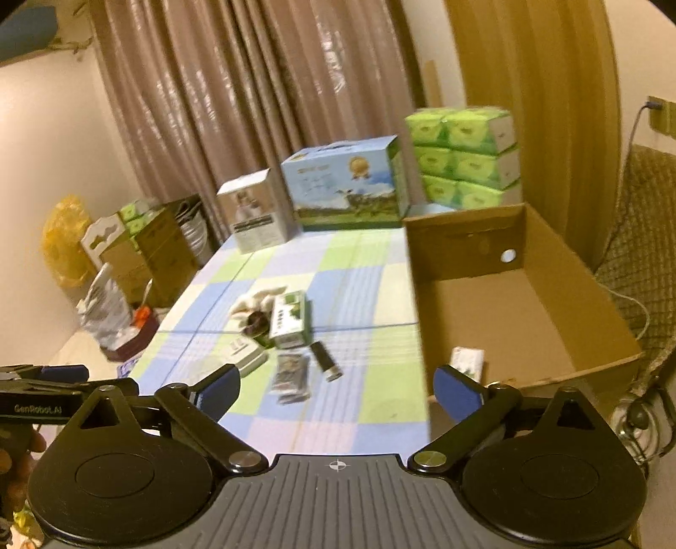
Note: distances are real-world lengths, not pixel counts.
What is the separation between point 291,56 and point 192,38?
0.599m

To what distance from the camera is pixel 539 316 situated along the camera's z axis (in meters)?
0.410

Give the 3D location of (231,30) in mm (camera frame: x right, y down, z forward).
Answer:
(-521, -1304, 1103)

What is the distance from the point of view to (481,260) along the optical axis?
19.70 inches

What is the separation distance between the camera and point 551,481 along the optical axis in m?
0.043

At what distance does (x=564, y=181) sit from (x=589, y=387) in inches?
29.65

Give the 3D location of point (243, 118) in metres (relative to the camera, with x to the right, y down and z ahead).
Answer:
(-0.491, -0.914, 1.436)

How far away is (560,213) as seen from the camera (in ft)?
2.426

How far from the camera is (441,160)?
687mm

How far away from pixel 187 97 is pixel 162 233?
80.6 cm

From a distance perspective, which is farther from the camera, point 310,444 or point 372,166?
point 372,166

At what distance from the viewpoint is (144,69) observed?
127.0 cm

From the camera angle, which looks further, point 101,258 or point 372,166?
point 101,258

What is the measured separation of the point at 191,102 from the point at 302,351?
5.342ft

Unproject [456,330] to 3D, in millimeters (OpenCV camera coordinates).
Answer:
(176, 55, 440)

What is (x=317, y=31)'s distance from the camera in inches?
44.35

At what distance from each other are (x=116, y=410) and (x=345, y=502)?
61 mm

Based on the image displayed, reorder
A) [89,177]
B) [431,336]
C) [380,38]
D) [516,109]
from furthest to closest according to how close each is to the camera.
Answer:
1. [89,177]
2. [380,38]
3. [516,109]
4. [431,336]

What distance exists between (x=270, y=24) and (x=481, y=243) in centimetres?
151.5

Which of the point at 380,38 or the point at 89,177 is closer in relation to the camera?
the point at 380,38

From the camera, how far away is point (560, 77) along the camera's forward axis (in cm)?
51.2

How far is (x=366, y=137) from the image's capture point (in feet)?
4.683

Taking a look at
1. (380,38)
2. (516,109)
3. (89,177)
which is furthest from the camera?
(89,177)
